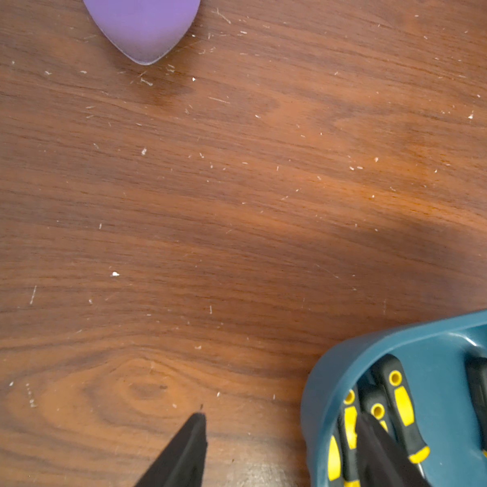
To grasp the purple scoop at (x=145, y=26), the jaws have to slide left.
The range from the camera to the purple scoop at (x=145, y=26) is 15.8 cm.
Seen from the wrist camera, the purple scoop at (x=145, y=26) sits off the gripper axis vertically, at 13.1 cm up.
